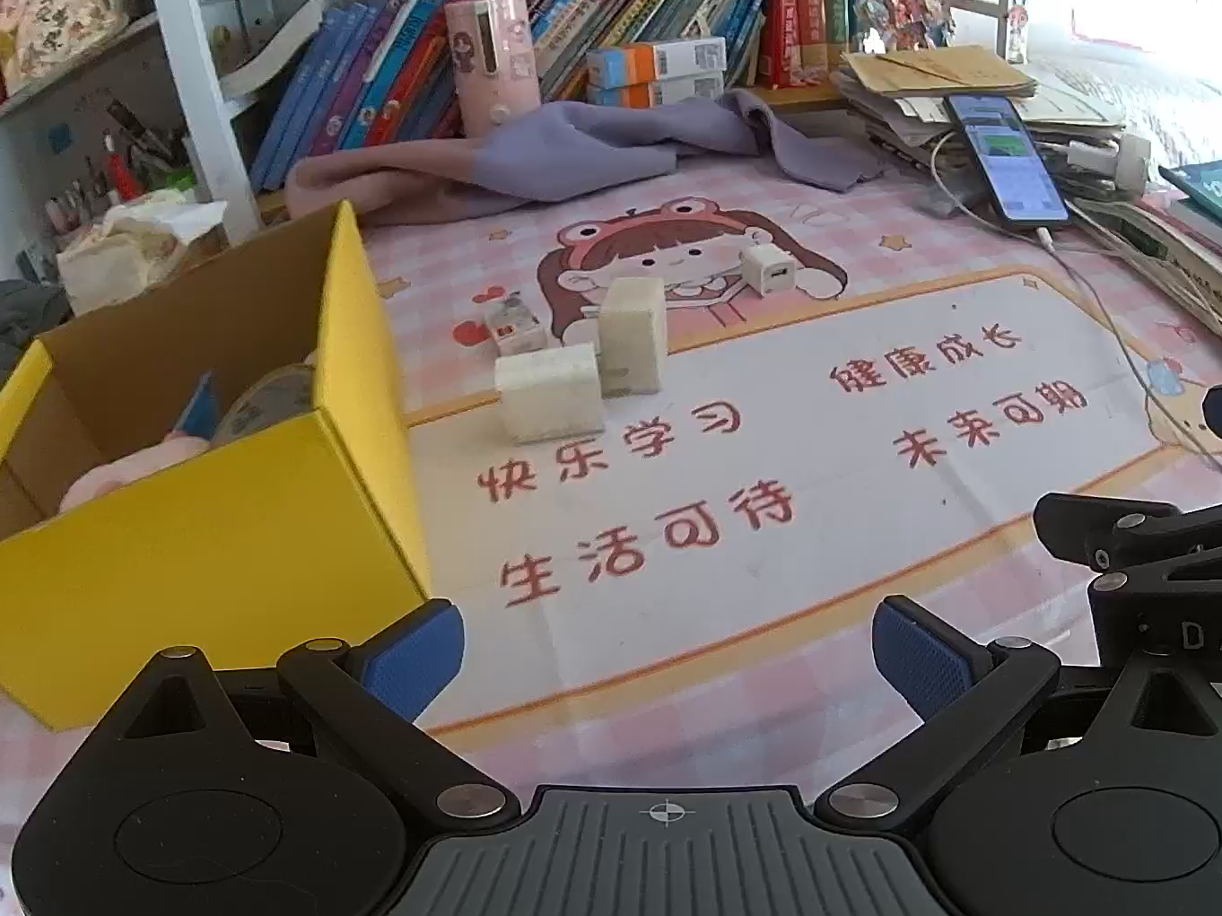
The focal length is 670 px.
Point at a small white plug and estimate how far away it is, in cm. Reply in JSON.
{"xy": [769, 271], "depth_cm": 42.5}
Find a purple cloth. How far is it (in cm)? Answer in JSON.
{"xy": [578, 155], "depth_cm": 56.8}
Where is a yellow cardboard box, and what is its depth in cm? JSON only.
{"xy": [219, 542], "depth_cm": 19.2}
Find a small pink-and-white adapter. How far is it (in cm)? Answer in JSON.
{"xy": [513, 327], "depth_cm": 40.3}
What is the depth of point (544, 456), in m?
0.337
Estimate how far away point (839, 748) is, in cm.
21.6
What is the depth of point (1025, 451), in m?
0.315
